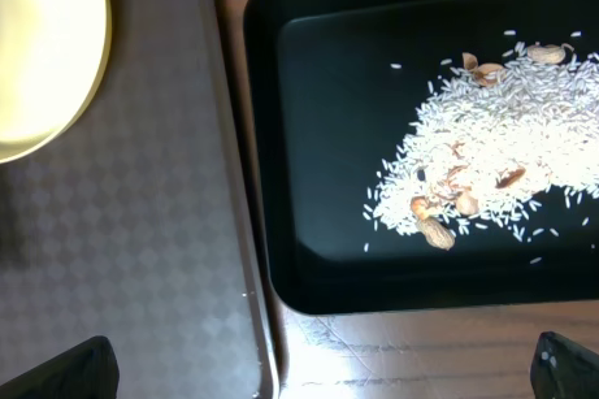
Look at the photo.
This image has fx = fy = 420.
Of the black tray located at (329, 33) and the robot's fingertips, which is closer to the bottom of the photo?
the robot's fingertips
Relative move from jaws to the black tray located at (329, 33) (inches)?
right: 0.3, then up: 2.6, then forward: 8.3
